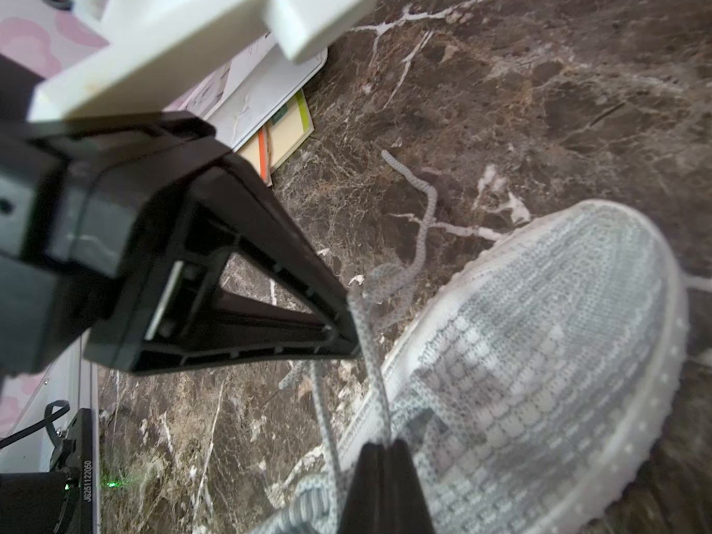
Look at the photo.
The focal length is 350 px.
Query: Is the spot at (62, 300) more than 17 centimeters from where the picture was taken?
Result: nope
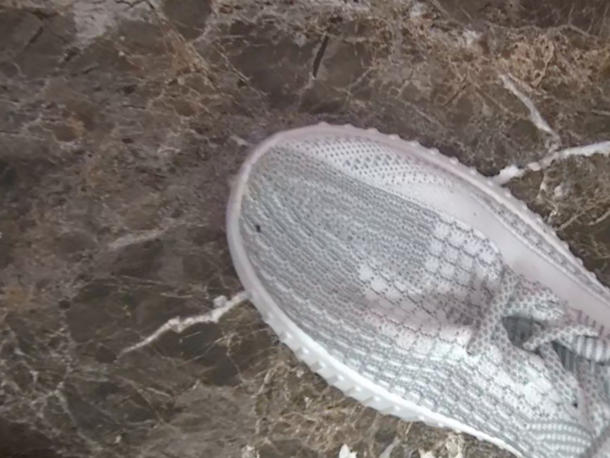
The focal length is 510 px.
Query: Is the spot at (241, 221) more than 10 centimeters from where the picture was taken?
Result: yep
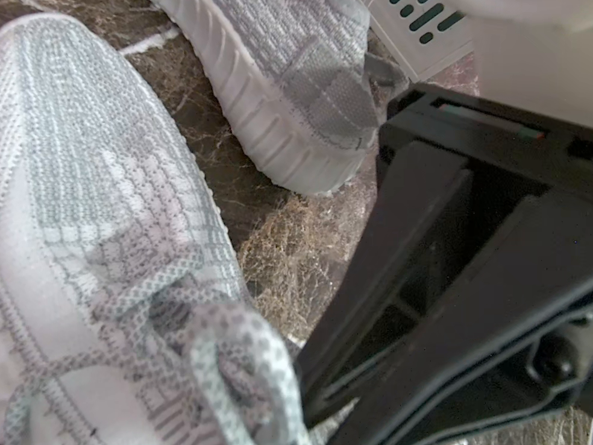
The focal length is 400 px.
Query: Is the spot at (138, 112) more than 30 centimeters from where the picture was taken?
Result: nope
